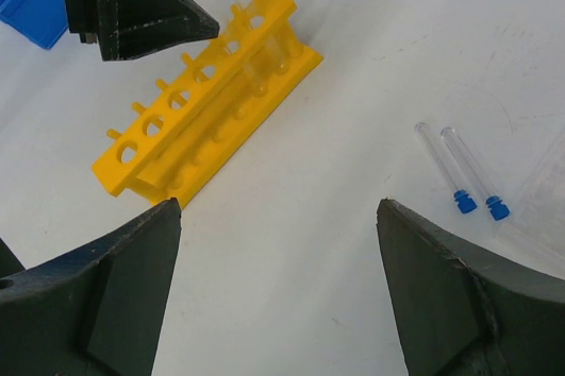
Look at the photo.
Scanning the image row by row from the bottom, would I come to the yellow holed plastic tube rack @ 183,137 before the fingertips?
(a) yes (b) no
(b) no
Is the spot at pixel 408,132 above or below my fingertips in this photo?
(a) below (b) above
(b) above
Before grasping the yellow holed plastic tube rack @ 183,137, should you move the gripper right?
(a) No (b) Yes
(a) No
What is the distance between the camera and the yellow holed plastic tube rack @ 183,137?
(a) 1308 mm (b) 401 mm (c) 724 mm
(b) 401 mm
